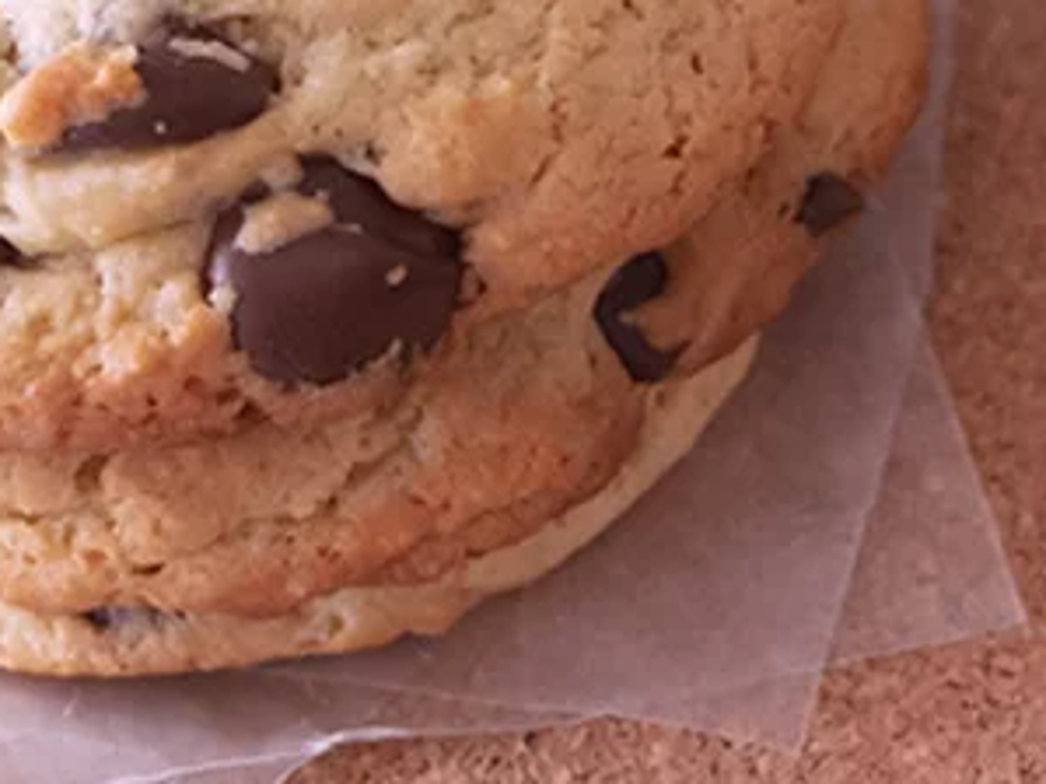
The estimated depth of the surface at x=1005, y=71 from the camera is 30.4 cm.
The estimated depth of the chocolate chip located at x=337, y=281 from the camera is 25.1 cm.
The estimated depth of the surface at x=330, y=148 from the camera is 25.6 cm.
The estimated depth of the surface at x=1023, y=414 from the camera is 28.5 cm.
The estimated depth of the surface at x=792, y=561 from the camera is 27.6 cm.
The 3D distance between the surface at x=1005, y=71 and the chocolate chip located at x=337, y=281 comes to 7.0 cm.
From the surface at x=1023, y=414 to the surface at x=330, y=148 it is 5.7 cm.
